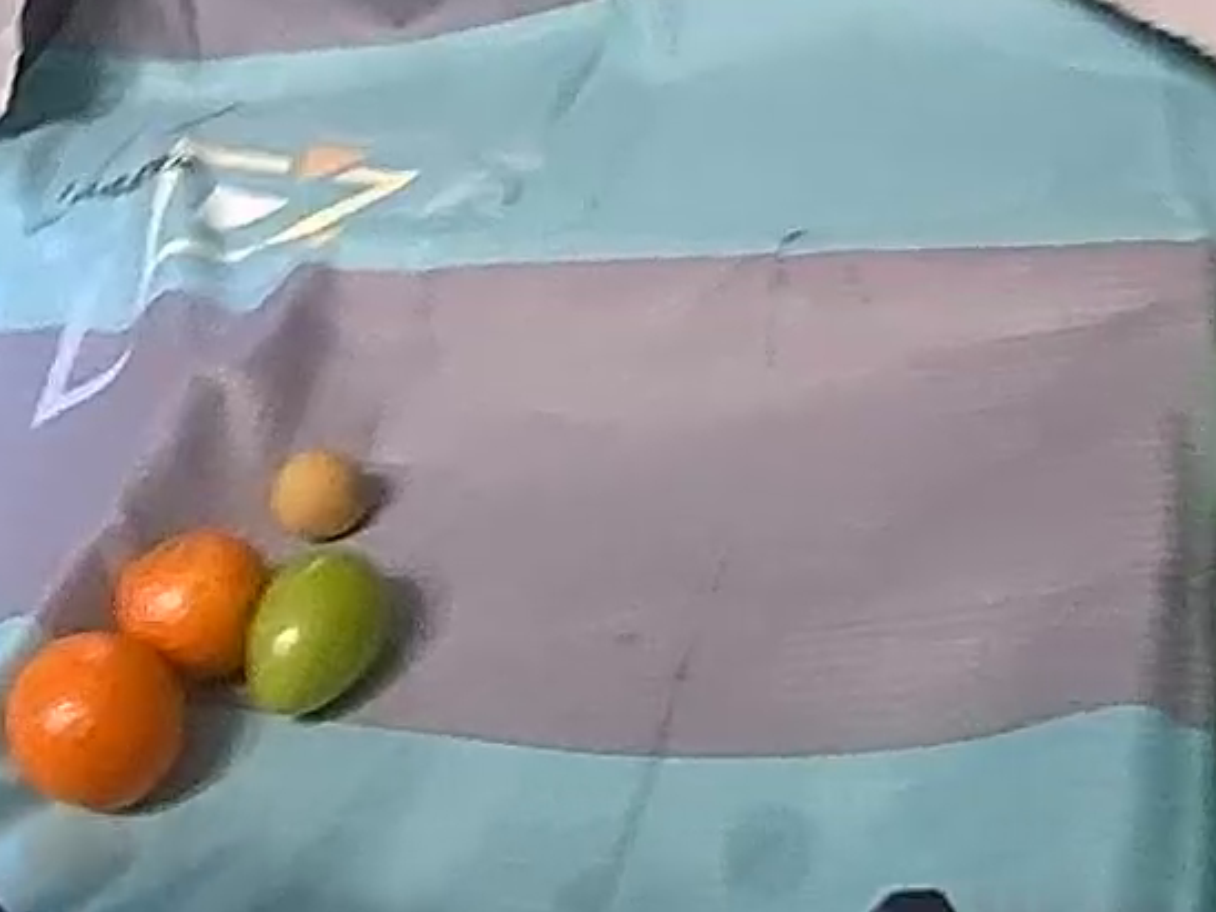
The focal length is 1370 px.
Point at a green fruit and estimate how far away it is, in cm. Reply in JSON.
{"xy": [316, 635], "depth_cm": 33.4}
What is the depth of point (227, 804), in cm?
33.3
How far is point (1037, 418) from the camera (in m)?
0.321
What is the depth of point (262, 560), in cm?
36.0
